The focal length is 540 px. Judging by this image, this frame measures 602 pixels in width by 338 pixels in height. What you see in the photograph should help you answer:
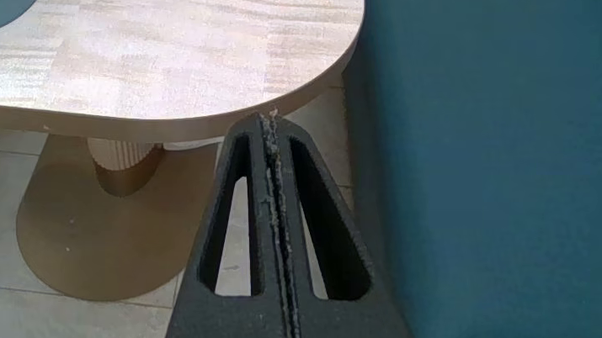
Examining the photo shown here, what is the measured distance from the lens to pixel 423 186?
2.150 ft

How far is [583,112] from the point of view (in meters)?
0.767

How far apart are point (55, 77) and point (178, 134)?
84 mm

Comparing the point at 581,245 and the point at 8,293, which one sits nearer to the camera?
the point at 581,245

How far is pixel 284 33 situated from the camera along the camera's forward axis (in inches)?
13.92

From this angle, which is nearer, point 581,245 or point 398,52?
point 581,245

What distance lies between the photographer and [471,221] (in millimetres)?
633

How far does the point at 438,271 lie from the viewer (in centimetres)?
59.0

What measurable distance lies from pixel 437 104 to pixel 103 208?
2.357 feet

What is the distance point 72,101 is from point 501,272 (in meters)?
0.473

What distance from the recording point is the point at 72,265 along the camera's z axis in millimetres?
1024

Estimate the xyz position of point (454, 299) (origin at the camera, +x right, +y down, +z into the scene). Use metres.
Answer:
(0.149, 0.131, 0.574)

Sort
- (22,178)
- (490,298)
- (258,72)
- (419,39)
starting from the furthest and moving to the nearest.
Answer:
1. (22,178)
2. (419,39)
3. (490,298)
4. (258,72)

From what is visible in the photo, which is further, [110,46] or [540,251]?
[540,251]

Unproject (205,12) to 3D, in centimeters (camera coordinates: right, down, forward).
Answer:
(-6.6, -10.6, 35.8)

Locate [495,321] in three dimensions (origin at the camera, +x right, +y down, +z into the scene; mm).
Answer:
(187, 150, 569)

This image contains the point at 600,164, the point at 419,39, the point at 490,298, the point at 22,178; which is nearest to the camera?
the point at 490,298

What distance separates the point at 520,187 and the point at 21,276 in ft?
2.891

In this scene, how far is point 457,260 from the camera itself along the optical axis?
0.600 m

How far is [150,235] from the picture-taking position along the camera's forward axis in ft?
3.575

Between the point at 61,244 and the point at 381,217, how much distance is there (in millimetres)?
695

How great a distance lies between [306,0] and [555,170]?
453 millimetres

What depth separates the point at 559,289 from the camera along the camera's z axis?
0.598m
